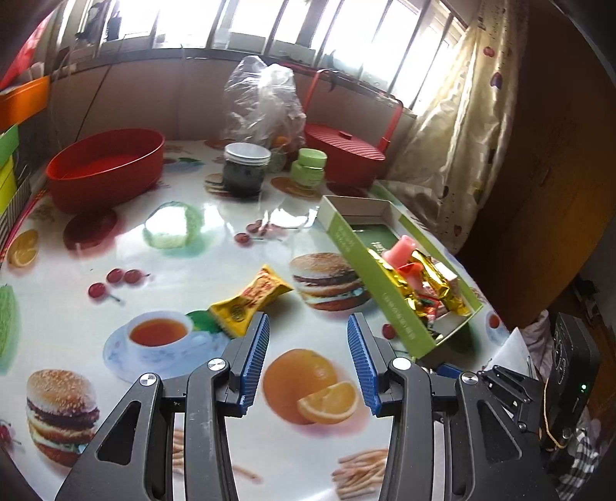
range to the spot at pixel x=235, y=326 = 18 centimetres
range to the spot at pixel x=268, y=172 = 42 centimetres
range to the spot at pixel x=178, y=295 = 19 centimetres
range to the spot at pixel x=194, y=235 = 25 centimetres
range to the spot at pixel x=422, y=74 = 58 centimetres
range to the spot at pixel x=241, y=128 = 36 centimetres
3D distance between the spot at pixel x=194, y=235 and the spot at pixel x=178, y=295 = 8 centimetres
sensor-to-spot at pixel x=338, y=163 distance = 45 centimetres
